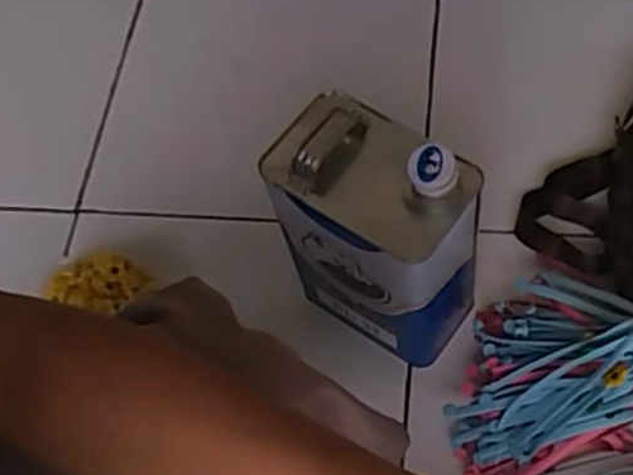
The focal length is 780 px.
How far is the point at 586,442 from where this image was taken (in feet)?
2.303

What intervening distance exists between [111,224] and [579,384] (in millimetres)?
546

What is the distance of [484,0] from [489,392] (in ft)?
1.850

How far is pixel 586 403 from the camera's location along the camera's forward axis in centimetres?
68.6

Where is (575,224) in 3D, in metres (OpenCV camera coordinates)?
(0.286, -0.014, 0.834)

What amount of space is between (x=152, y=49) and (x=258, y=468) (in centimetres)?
93.6

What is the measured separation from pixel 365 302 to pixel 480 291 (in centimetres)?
15.8

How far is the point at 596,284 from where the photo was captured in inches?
29.97

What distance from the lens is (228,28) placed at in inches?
44.58

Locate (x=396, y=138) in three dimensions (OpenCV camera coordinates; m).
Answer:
(0.070, -0.083, 0.665)

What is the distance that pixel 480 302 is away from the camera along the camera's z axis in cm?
80.8

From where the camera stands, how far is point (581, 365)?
0.673m

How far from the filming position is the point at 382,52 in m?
1.104

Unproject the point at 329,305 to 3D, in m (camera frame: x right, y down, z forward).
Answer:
(0.016, 0.070, 0.810)

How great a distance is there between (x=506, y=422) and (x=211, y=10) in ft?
2.326

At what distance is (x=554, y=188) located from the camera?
84.3cm

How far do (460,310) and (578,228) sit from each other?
0.163m

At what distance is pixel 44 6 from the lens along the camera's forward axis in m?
1.138
